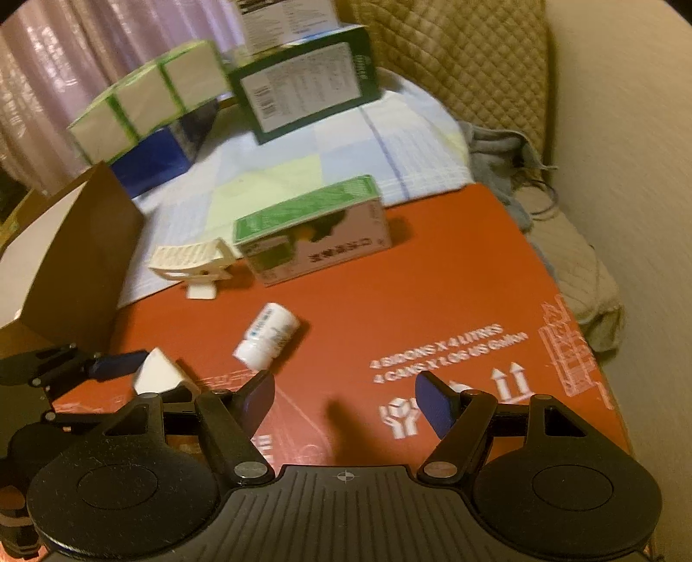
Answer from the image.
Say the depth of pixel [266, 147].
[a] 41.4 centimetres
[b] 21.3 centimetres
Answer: [a]
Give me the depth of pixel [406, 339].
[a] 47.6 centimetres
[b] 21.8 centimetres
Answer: [b]
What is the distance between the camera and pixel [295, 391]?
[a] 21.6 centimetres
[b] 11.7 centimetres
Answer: [a]
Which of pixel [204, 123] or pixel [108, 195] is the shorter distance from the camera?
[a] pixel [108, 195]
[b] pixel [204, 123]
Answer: [a]
